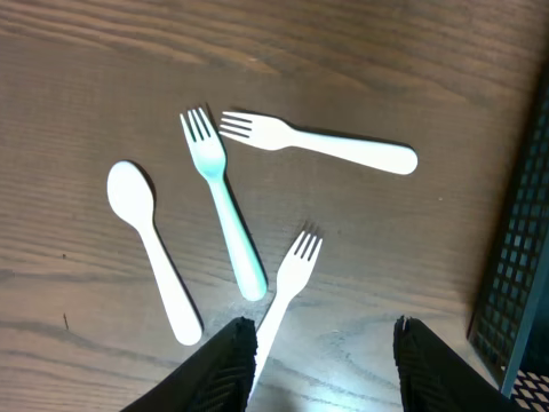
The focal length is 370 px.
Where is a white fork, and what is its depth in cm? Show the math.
Pixel: (259, 131)
Edge pixels: (222, 123), (416, 165)
Span in the image = √((416 − 222)² + (165 − 123)²) = 198 px
True span ≈ 16.3 cm
Depth = focal length × true span ÷ span in the image = 370 × 16.3 ÷ 198 = 30.5 cm
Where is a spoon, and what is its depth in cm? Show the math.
Pixel: (129, 190)
Edge pixels: (114, 164), (199, 337)
Span in the image = √((199 − 114)² + (337 − 164)²) = 193 px
True span ≈ 15.8 cm
Depth = focal length × true span ÷ span in the image = 370 × 15.8 ÷ 193 = 30.3 cm
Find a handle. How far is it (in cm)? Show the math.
Pixel: (244, 258)
Edge pixels: (218, 181), (258, 299)
Span in the image = √((258 − 218)² + (299 − 181)²) = 125 px
True span ≈ 10.2 cm
Depth = focal length × true span ÷ span in the image = 370 × 10.2 ÷ 125 = 30.2 cm
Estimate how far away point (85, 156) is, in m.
0.30
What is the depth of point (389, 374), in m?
0.32
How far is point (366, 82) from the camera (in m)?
0.31
